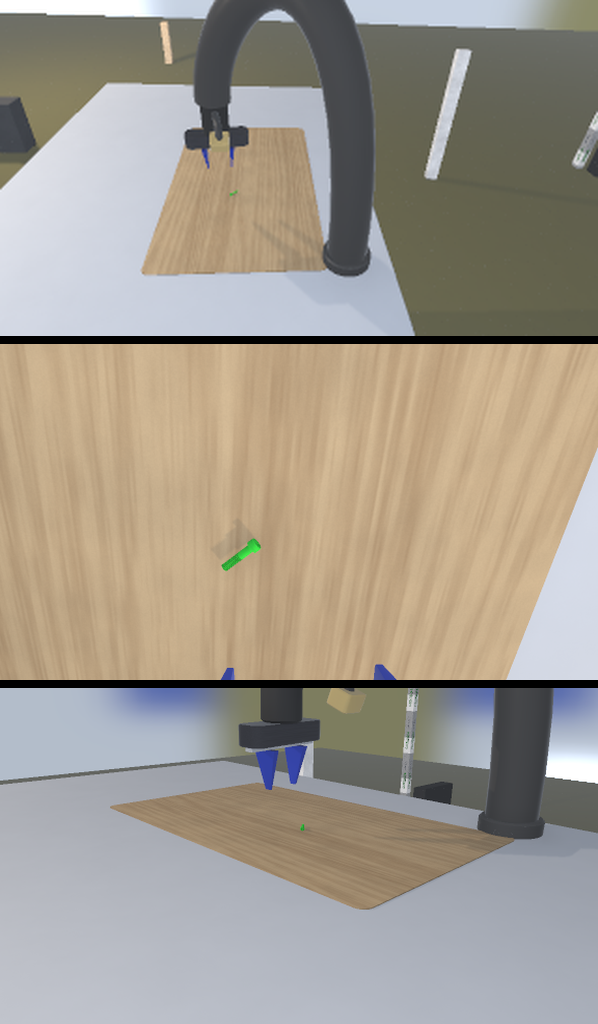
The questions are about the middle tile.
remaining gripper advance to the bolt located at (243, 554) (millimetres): 59
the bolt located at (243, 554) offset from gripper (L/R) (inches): left: 1
